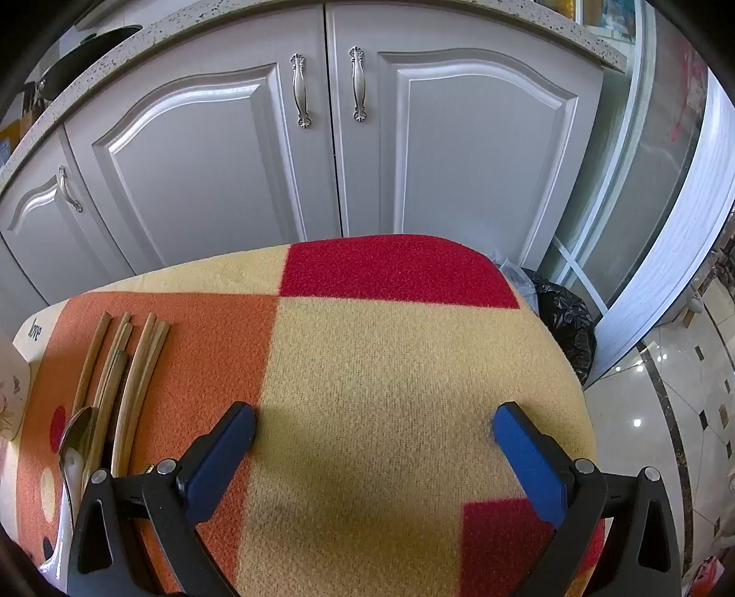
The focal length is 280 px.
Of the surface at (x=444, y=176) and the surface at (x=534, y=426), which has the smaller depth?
The surface at (x=534, y=426)

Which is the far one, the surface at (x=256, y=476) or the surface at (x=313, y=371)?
The surface at (x=313, y=371)

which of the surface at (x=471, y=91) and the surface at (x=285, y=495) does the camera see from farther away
The surface at (x=471, y=91)

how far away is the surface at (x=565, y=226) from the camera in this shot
~50.9 cm

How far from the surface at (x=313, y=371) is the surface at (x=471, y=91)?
~40.6 cm

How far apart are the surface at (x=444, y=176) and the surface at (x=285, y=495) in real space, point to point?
~44.5 cm

